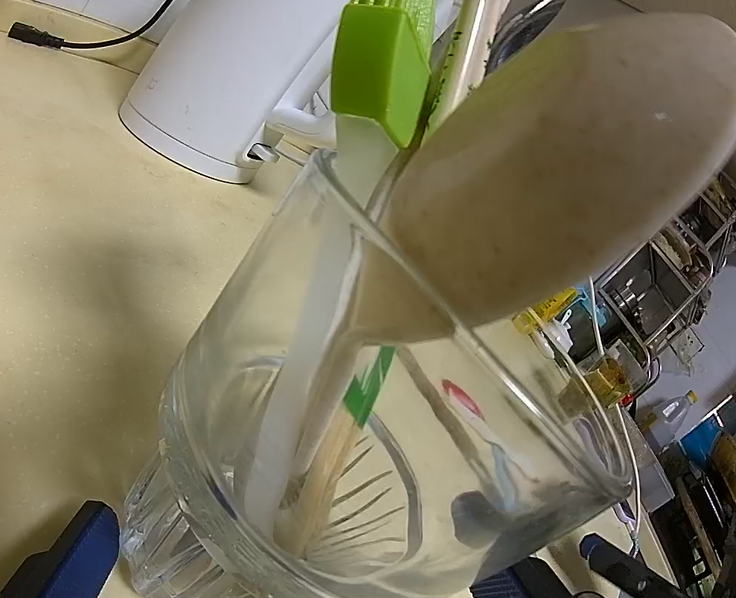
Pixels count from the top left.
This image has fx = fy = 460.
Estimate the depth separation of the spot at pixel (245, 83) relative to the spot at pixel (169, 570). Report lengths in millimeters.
223
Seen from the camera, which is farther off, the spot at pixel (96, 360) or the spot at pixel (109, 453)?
spot at pixel (96, 360)
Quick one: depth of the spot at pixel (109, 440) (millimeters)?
122
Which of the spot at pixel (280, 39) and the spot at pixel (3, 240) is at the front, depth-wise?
spot at pixel (3, 240)
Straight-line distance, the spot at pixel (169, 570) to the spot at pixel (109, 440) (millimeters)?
56
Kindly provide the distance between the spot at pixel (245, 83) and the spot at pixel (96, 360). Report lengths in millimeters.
246
